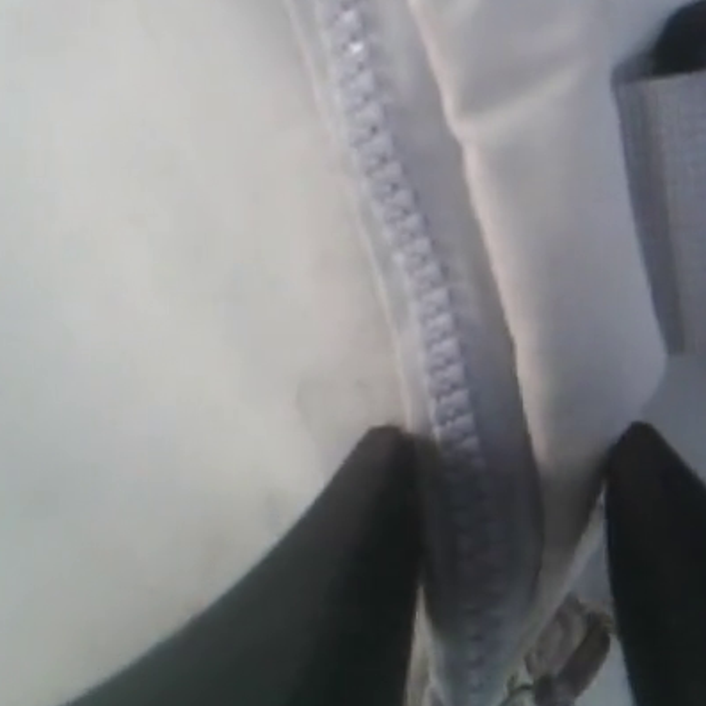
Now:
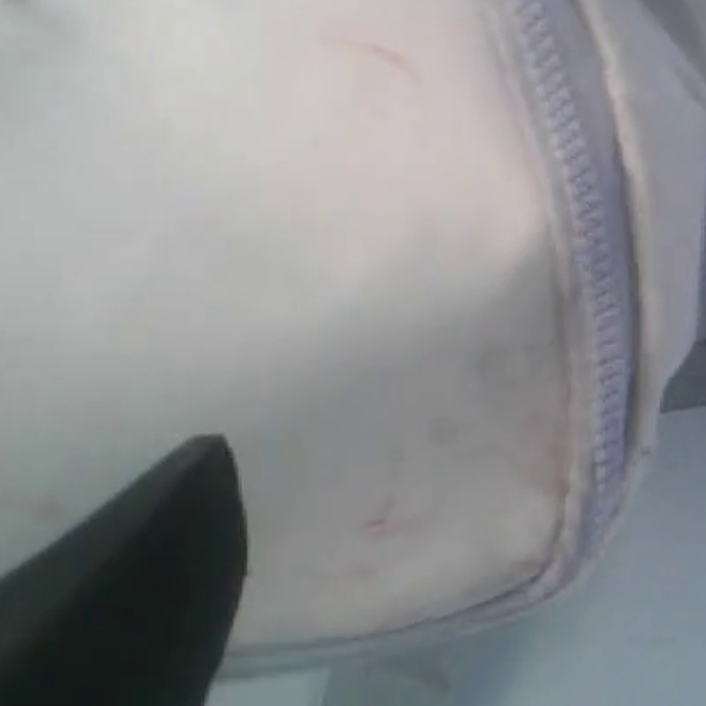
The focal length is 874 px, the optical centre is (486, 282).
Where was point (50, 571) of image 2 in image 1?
on the gripper
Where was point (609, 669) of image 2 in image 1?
out of view
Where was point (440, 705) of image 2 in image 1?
out of view
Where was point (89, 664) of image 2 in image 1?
on the gripper
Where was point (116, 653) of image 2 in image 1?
on the gripper
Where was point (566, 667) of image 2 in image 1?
out of view
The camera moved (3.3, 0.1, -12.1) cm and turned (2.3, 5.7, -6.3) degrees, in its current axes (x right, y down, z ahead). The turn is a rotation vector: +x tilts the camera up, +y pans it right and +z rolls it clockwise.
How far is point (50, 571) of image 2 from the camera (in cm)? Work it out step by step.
In image 1: it moves with the camera, so can't triangulate
Depth by eye ≈ 8.7 cm
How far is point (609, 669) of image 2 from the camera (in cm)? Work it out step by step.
In image 1: out of view, so can't triangulate
Depth by eye ≈ 26.6 cm
